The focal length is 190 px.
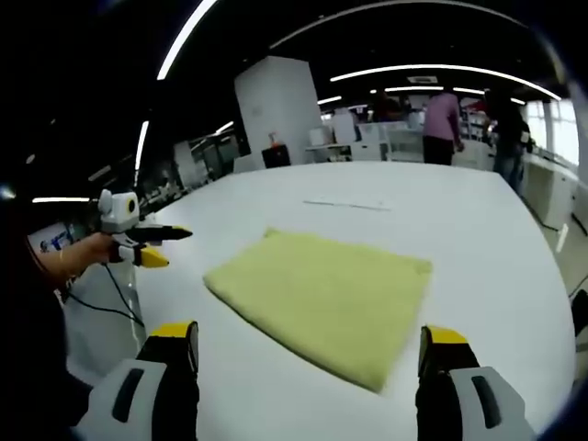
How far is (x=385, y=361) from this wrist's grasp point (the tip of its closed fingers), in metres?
0.11

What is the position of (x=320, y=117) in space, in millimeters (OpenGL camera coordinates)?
(288, 2248, -3184)

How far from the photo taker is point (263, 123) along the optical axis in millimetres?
2800

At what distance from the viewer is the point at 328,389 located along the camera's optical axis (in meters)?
0.15

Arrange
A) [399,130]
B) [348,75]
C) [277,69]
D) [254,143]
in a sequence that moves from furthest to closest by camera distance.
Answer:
[348,75] > [254,143] > [277,69] > [399,130]

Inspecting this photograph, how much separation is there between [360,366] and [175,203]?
6.056 feet

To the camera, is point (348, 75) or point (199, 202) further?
point (348, 75)

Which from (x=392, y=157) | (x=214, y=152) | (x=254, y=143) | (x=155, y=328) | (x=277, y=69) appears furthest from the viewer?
(x=214, y=152)

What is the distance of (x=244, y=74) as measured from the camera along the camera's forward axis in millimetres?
2433

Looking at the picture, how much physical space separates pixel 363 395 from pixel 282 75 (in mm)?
3580

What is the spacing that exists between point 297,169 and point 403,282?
1.08 metres

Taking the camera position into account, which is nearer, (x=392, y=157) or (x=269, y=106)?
(x=392, y=157)

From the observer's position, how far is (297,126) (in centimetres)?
283.0

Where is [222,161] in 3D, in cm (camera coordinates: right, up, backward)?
(-234.6, 214.4, -493.4)

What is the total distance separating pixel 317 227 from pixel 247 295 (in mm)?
235

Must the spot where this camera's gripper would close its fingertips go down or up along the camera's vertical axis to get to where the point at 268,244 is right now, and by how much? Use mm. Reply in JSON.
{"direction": "up", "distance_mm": 36}

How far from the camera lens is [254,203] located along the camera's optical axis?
760mm

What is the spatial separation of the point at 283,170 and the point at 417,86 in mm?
5656

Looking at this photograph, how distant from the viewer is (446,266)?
25.3cm

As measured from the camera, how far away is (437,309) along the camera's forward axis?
0.652 feet

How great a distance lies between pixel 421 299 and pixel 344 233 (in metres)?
0.22

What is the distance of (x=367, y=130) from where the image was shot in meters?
2.15

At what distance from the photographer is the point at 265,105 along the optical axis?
2602 mm

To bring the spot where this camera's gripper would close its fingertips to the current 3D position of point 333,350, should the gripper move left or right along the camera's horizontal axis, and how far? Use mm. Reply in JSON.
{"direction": "right", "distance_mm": 22}

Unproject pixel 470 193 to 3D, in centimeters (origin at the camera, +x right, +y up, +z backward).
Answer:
(52.8, 13.6, -44.3)

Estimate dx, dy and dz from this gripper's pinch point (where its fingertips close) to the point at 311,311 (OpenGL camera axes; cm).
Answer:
(-0.2, -4.8, -12.5)

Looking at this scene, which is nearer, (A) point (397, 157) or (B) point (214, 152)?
(A) point (397, 157)
